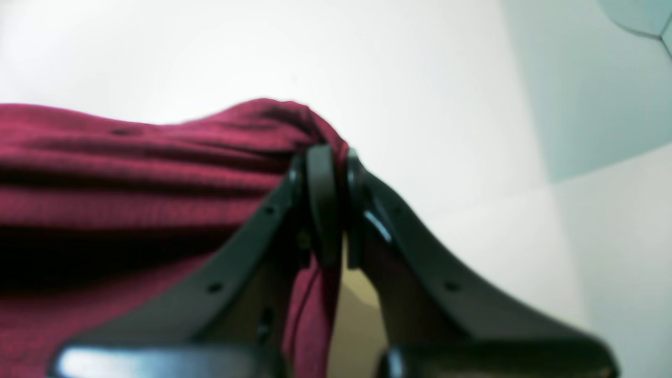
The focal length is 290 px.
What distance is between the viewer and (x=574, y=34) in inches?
10.64

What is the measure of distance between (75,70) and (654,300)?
52.4 cm

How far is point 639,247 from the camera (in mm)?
180

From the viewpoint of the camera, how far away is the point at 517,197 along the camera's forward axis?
0.202 meters

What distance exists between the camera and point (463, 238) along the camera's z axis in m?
0.192

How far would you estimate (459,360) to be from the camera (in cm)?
3.6

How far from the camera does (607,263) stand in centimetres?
17.7

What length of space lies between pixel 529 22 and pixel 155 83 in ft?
1.232

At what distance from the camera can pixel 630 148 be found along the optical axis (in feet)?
0.695

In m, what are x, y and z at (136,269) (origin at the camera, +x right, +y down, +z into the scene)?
(-0.130, 0.052, 0.185)

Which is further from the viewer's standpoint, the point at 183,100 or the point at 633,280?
the point at 183,100

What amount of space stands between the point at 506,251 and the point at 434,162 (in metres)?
0.078

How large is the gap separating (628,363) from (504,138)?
15.5 cm

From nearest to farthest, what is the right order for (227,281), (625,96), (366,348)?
1. (227,281)
2. (366,348)
3. (625,96)

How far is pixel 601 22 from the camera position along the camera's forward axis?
10.86 inches

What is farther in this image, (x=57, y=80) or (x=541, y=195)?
(x=57, y=80)

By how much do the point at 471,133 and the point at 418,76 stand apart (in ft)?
0.242

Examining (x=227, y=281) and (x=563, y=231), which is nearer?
(x=227, y=281)

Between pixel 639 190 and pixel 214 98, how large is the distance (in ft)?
1.126

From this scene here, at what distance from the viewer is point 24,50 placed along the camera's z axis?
32.9 cm

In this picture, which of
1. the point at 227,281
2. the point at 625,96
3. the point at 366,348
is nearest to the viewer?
the point at 227,281

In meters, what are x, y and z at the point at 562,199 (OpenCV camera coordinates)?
(0.157, 0.007, 0.199)

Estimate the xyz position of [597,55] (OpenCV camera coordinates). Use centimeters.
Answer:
(23.6, -12.1, 25.7)
